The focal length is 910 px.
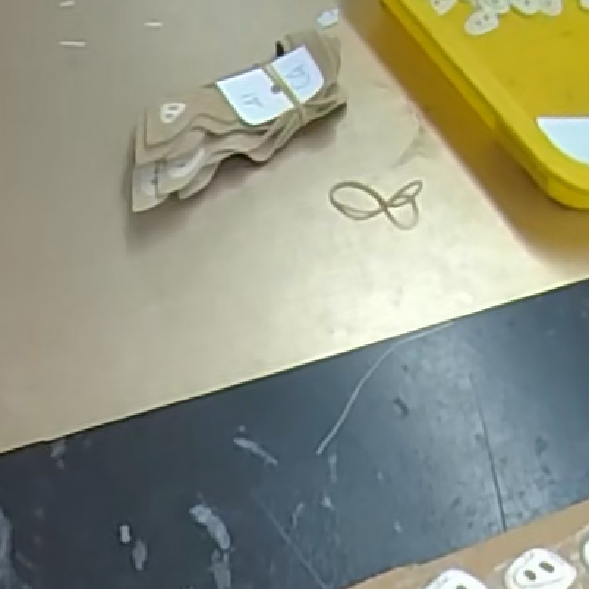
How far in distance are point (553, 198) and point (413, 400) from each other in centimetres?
14.9

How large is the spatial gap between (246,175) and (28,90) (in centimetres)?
14.5

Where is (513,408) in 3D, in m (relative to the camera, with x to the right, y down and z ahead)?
(0.092, 0.047, 0.384)

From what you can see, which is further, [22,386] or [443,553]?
[22,386]

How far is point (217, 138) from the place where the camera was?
47.0 cm

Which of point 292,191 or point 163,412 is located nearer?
point 163,412

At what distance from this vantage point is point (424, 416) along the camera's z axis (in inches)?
14.98

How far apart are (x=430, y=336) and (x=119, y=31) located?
287mm

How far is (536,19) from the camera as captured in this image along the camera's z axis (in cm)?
54.9

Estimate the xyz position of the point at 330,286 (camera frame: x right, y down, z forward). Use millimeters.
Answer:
(18, -4, 444)

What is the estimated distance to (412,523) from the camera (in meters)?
0.357

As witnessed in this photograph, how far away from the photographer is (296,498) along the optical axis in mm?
363

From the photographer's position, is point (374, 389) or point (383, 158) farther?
point (383, 158)

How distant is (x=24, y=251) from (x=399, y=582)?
0.254 meters

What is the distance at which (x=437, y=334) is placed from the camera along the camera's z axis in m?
0.403

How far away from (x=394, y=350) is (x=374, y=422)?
0.035 metres

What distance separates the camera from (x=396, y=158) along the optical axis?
1.595ft

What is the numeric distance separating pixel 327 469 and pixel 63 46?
316 millimetres

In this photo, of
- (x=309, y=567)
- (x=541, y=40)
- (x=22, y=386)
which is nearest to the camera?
(x=309, y=567)

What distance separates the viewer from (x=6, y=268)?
467 mm

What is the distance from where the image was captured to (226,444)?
14.82 inches

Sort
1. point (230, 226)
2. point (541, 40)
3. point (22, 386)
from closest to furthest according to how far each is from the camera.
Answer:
point (22, 386)
point (230, 226)
point (541, 40)

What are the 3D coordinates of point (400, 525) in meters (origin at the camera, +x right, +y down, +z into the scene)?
(0.041, 0.089, 0.356)
